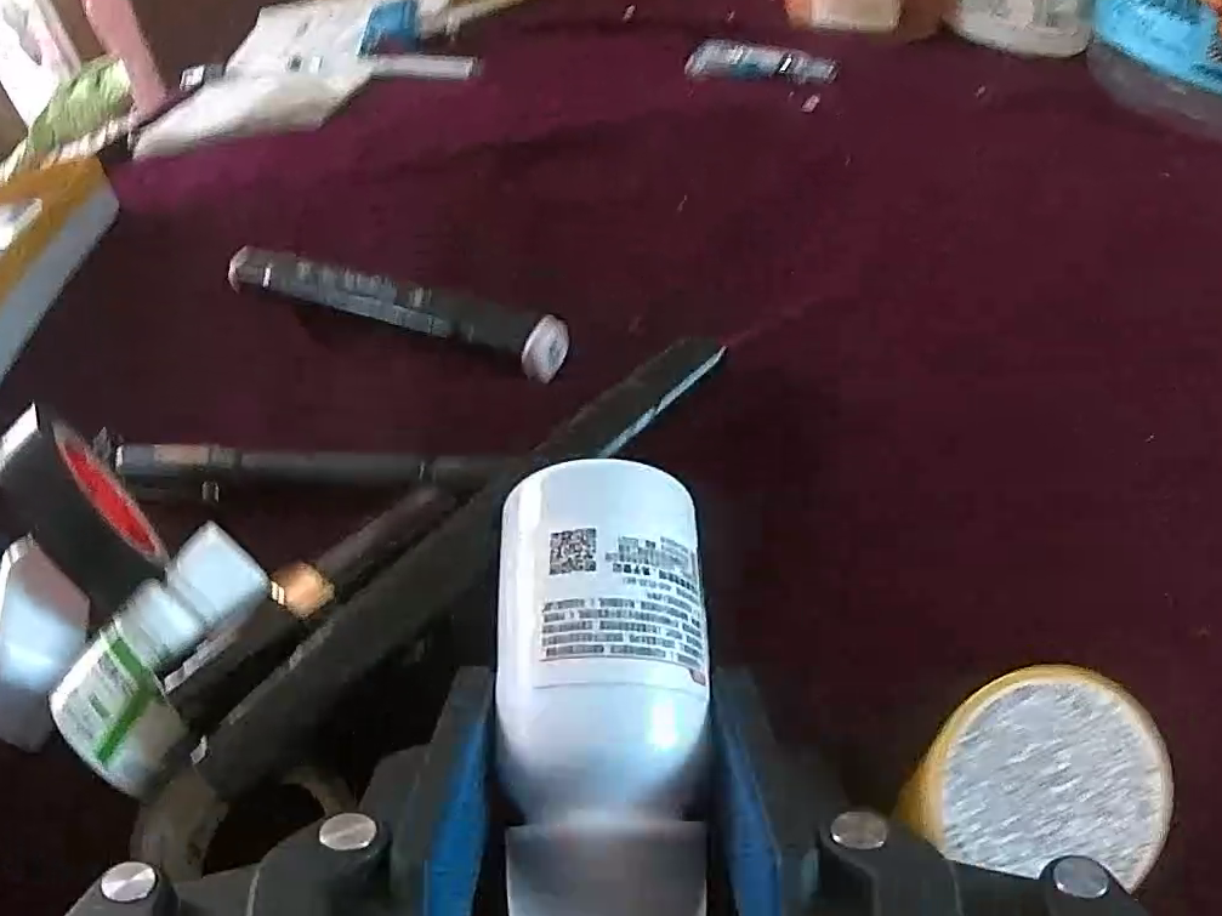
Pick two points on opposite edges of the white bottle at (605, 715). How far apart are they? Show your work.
True size ≈ 3.1 cm
Edges: (498, 715), (706, 715)
Size in the image = 706 − 498 = 208 px
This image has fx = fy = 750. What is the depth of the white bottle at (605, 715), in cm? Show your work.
Distance from the camera = focal length × true size ÷ size in the image = 750 × 3.1 ÷ 208 = 11.2 cm
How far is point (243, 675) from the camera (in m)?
0.126
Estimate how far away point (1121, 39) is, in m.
0.228
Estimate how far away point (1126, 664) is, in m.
0.122
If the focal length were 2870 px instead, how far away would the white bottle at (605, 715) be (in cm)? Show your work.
Distance from the camera = focal length × true size ÷ size in the image = 2870 × 3.1 ÷ 208 = 42.8 cm
